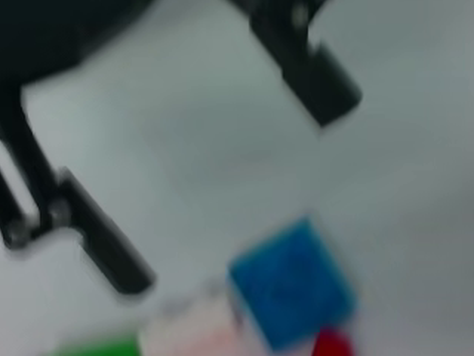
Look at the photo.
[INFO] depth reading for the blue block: 29.0 cm
